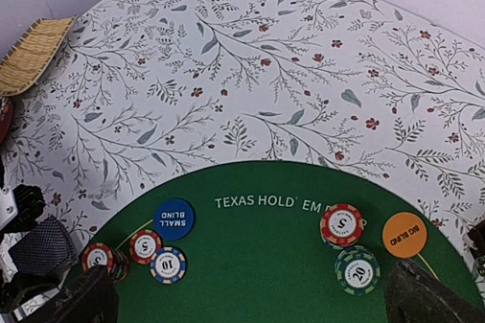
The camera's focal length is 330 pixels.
fingers to the orange disc at [404, 235] how far 10.3 inches
Operator question: is the blue disc at [173, 218] to the gripper's left in this view? Reply YES or NO. YES
Moving forward 20 inches along where it's aimed, does the hand stay short of the blue disc at [173, 218]? Reply YES or NO. NO
